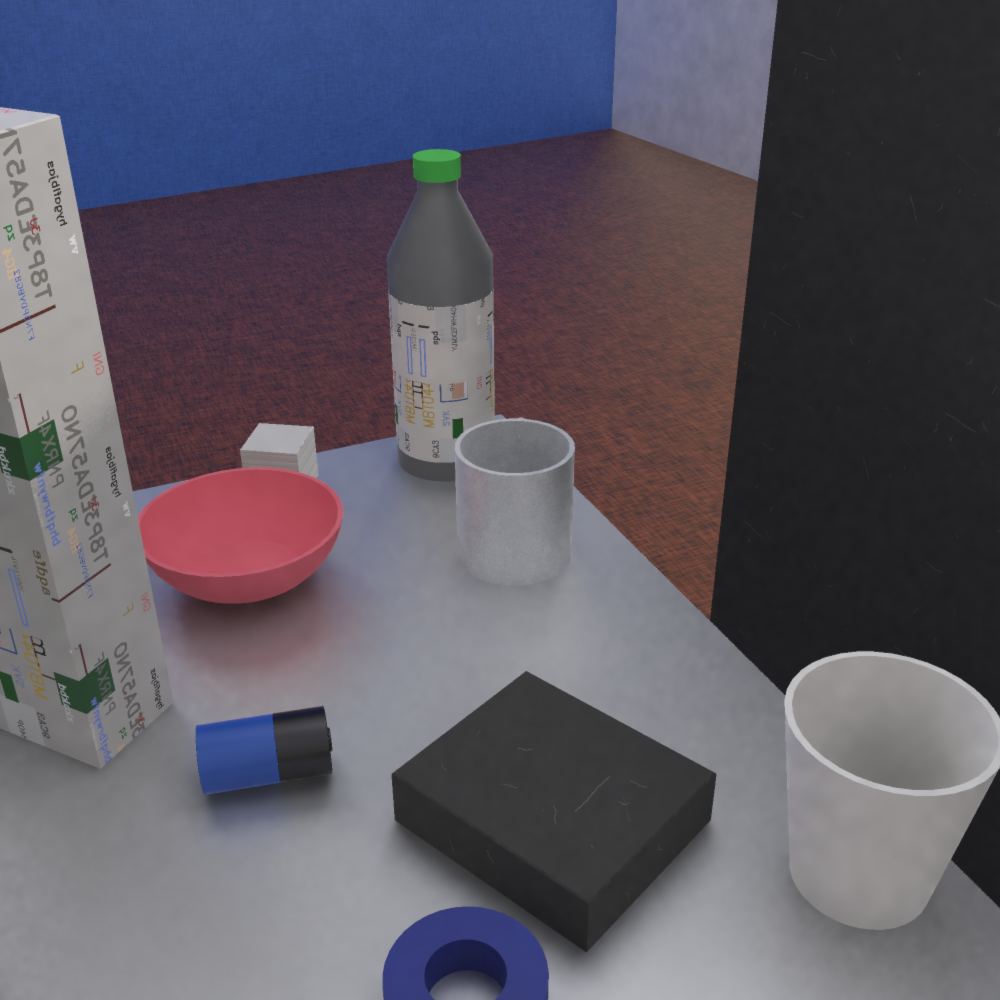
Measured from the camera, the cup @ (892, 741) is 0.52 meters away.
The mug @ (514, 507) lies at roughly 0.68 meters from the camera.
The 3D distance between the bottle @ (439, 320) and the mug @ (514, 507) comes to 0.15 meters.
The depth of the box @ (554, 805) is 0.51 meters.
